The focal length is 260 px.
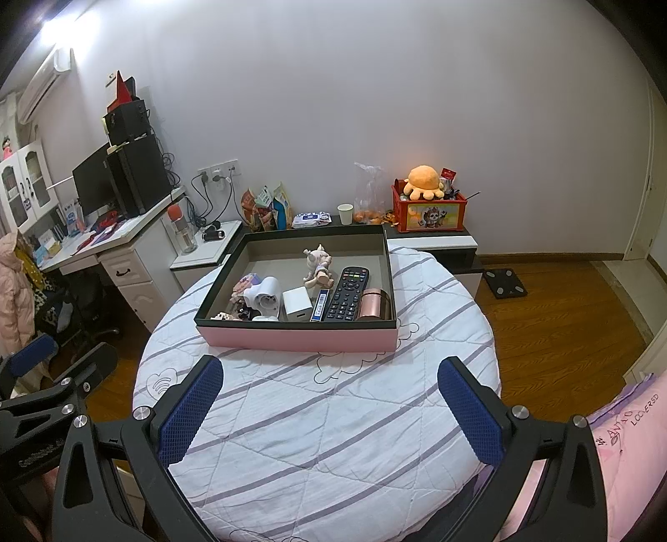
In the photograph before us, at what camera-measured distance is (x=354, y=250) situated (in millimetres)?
495

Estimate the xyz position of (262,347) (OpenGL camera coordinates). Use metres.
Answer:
(-0.094, -0.087, -0.350)

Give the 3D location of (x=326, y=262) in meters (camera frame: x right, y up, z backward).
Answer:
(-0.003, 0.039, -0.413)

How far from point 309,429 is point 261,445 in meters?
0.060

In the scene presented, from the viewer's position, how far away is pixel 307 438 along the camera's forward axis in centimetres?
24.9

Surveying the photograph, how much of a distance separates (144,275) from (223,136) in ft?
2.566

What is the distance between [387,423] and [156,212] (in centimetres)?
129.2

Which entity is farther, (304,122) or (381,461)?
(304,122)

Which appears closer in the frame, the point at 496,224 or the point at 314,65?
the point at 314,65

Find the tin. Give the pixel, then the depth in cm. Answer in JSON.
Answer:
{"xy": [372, 304], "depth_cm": 33.4}

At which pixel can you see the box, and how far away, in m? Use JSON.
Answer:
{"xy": [300, 338], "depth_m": 0.326}

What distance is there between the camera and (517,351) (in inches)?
39.13

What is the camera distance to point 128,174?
845 millimetres

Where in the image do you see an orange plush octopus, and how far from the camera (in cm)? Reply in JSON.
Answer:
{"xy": [425, 179], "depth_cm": 101.0}

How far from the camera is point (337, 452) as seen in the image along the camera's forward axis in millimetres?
233

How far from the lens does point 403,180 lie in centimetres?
112.6

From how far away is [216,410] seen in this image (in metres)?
0.281

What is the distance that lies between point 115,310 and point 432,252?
2335 millimetres

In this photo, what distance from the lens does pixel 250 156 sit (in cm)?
114.5

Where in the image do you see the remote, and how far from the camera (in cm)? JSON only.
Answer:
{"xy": [347, 294], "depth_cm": 39.1}
